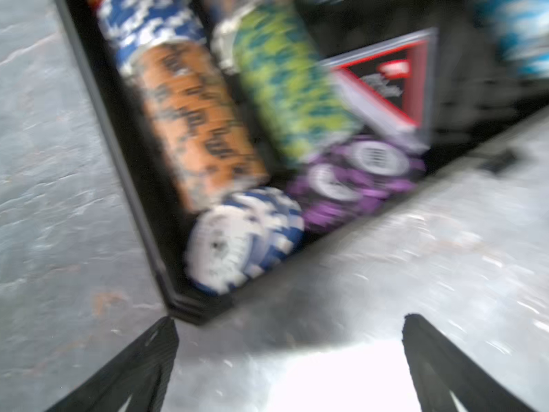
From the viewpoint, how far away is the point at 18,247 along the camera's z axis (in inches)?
5.92

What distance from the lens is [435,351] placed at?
72 millimetres

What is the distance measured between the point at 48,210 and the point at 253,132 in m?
0.14

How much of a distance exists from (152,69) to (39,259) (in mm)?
126

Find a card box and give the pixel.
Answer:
(384, 81)

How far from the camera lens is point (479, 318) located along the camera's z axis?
0.450 ft

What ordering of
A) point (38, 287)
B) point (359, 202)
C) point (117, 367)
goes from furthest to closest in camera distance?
point (38, 287) → point (359, 202) → point (117, 367)

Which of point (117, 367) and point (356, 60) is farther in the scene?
point (356, 60)

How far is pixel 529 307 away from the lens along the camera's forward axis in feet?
0.45

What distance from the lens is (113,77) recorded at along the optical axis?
0.14 metres

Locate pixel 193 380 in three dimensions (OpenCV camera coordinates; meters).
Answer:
(-0.046, 0.092, 0.137)

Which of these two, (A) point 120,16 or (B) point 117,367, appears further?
(A) point 120,16

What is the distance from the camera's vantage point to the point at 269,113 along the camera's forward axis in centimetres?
13.2

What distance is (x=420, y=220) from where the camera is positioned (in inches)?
5.79

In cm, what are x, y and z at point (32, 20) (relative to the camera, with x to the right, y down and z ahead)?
(-17.3, -12.5, 17.4)

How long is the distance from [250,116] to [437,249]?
14.4 cm

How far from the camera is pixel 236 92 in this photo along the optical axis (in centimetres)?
14.1

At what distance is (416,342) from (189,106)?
0.14 metres
